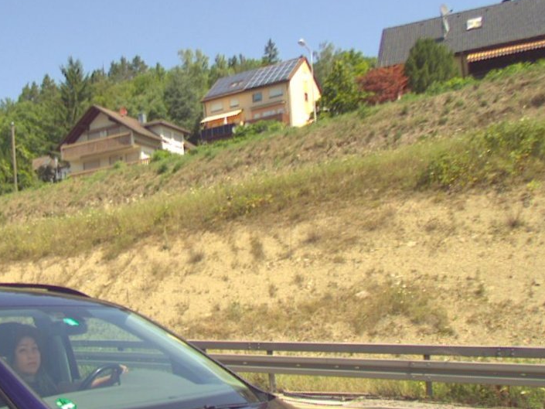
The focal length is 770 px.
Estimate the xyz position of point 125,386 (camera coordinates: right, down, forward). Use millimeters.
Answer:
(-808, 976, 4147)

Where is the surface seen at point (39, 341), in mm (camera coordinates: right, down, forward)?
(-1382, 784, 4393)

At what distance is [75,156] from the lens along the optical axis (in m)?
74.1

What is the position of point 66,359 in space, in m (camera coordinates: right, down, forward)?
(-1.19, 0.86, 4.28)

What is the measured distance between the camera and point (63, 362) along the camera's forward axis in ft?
13.8

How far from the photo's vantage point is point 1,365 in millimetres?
4253

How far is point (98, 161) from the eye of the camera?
2950 inches

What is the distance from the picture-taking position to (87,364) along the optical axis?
13.7ft

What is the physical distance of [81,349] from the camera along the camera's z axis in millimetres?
4340

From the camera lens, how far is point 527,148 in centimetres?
2237

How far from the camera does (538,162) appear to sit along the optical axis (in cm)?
2181

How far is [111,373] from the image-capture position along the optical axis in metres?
4.27
